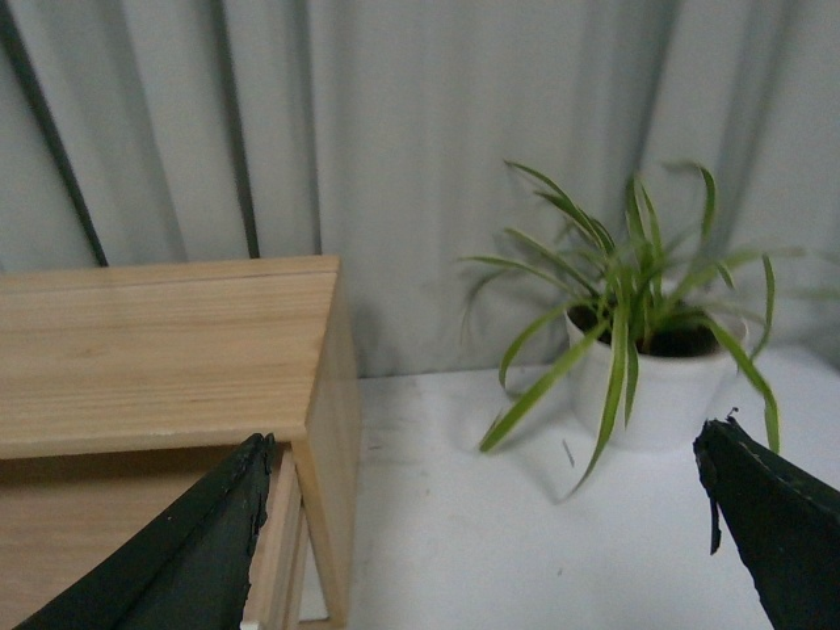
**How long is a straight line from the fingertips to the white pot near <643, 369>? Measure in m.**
0.427 metres.

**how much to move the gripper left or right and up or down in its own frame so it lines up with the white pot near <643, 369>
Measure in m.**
Right: 0.196 metres / down: 0.208 metres.

